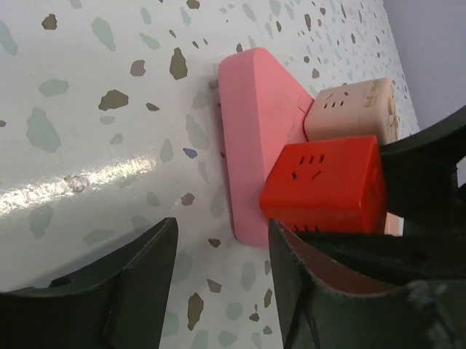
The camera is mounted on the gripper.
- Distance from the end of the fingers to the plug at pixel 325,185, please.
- 0.059 m from the fingertips.
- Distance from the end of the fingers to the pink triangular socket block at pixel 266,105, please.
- 0.086 m from the fingertips.
